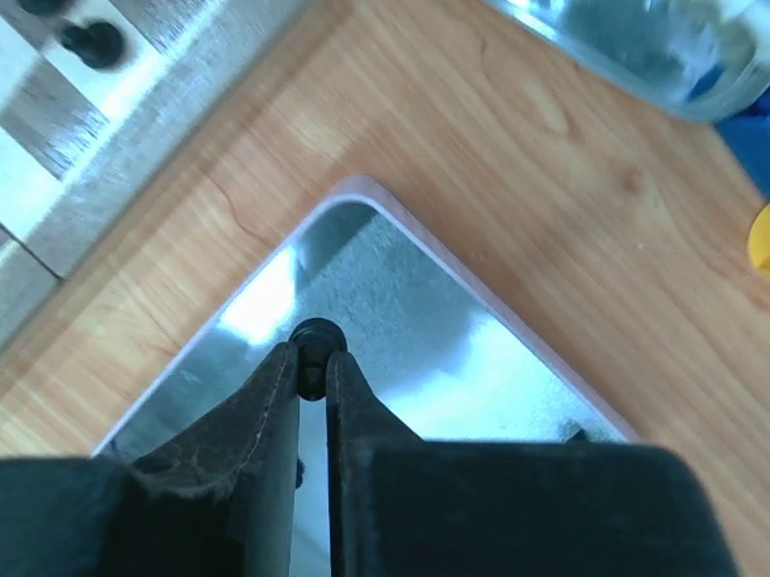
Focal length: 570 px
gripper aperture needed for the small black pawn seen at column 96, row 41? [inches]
0.5 in
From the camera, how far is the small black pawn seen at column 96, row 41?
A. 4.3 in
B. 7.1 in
B. 7.1 in
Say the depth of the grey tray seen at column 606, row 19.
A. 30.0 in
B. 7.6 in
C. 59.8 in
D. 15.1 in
B. 7.6 in
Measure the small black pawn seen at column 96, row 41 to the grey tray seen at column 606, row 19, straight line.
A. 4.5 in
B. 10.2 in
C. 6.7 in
C. 6.7 in
